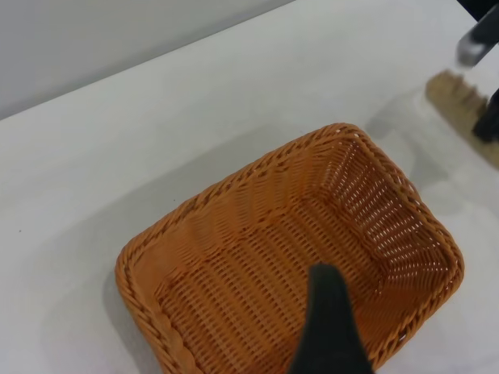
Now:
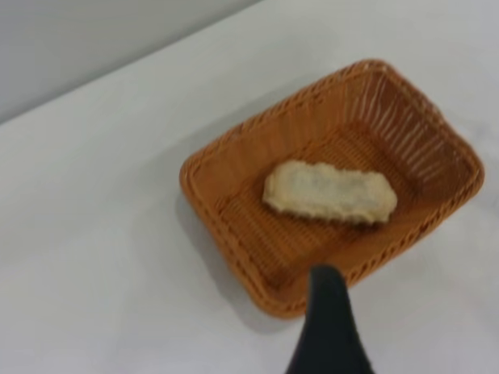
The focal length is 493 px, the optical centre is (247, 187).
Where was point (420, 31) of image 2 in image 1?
[378, 85]
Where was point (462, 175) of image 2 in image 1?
[438, 264]
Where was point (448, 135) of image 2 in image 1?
[425, 218]
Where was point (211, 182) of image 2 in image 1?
[153, 268]
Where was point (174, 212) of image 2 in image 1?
[101, 299]
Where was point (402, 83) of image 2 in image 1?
[376, 154]
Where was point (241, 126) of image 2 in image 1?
[195, 200]
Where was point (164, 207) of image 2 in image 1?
[87, 292]
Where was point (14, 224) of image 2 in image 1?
out of view
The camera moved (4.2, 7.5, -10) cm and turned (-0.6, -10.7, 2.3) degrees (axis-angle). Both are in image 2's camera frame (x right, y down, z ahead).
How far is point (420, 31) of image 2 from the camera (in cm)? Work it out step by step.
Match in image 1: (378, 85)
Lens distortion: small
With the camera's turn undone = (378, 85) rotated by (0.6, 10.7, -2.3) degrees = (479, 65)
Shift in x = 479 - 420 = 59 px
Pixels from centre = 479 - 247 = 232 px
Depth = (focal length · move right - pixels from centre · move ahead) / shift = (493 · 4.2 - 232 · (-10)) / 59 = (2070.6 - (-2320)) / 59 = 4390.6 / 59 = 74.4 cm
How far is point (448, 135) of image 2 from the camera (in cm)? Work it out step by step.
Match in image 1: (425, 218)
Lens distortion: small
With the camera's turn undone = (425, 218) rotated by (0.6, 10.7, -2.3) degrees = (539, 206)
Shift in x = 539 - 448 = 91 px
Pixels from centre = 539 - 247 = 292 px
Depth = (focal length · move right - pixels from centre · move ahead) / shift = (493 · 4.2 - 292 · (-10)) / 91 = (2070.6 - (-2920)) / 91 = 4990.6 / 91 = 54.8 cm
